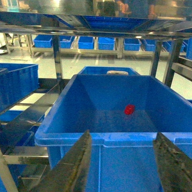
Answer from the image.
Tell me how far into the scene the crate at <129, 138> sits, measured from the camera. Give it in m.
It's about 0.263m away.
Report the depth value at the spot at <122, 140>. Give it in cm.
I'd estimate 26.0cm.
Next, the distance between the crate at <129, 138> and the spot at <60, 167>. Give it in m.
Looks like 0.211m.
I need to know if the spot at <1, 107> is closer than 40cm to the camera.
no
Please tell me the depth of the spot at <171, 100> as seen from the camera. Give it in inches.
Its depth is about 19.5in.
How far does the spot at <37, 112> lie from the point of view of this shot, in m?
It's roughly 0.771m from the lens.
